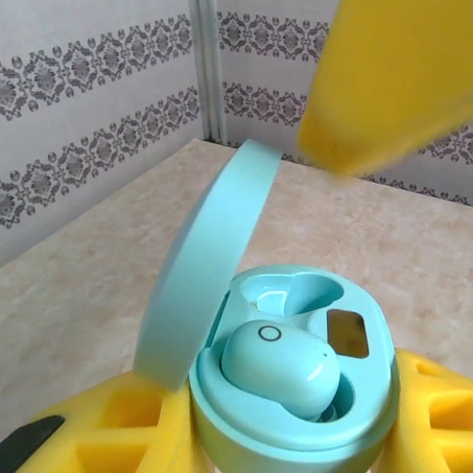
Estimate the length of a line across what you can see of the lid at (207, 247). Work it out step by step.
Physical size ≈ 4.4 cm
Edge pixels: (150, 378), (254, 143)
Size in pixels = √((254 − 150)² + (378 − 143)²) = 257 px
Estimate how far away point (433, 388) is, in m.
0.071
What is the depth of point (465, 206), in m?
0.678
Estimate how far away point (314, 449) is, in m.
0.061
